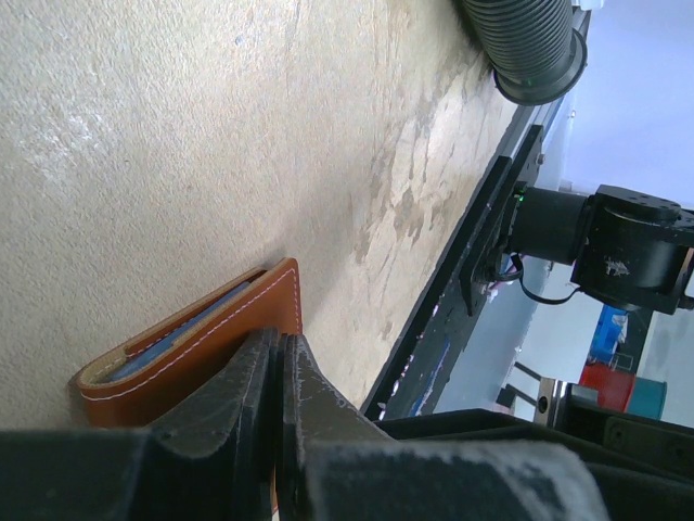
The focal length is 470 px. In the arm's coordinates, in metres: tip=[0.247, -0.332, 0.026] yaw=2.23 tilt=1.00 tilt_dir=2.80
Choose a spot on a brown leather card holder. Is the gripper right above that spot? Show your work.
Brown leather card holder: pixel (126, 402)
Spot straight below the gripper: (234, 322)
Offset right in the picture ≈ -0.051 m
Offset up in the picture ≈ 0.005 m, after correcting for the viewing angle (in raw pixels, the point is below the landing spot)
Picture right, in the arm's axes = (cos(yaw), sin(yaw)) = (cos(2.23), sin(2.23)) = (-0.612, 0.790)
Picture up, in the arm's axes = (-sin(yaw), cos(yaw)) = (-0.790, -0.612)
Move = offset right × picture right + offset up × picture up = -0.051 × (-0.612, 0.790) + 0.005 × (-0.790, -0.612) = (0.027, -0.043) m
Target = tip + move = (0.247, -0.332) + (0.027, -0.043) = (0.274, -0.375) m
Distance to move = √(0.027² + (-0.043)²) = 0.051 m
Lined up (within 0.02 m)? 0.051 ≥ 0.02, so no
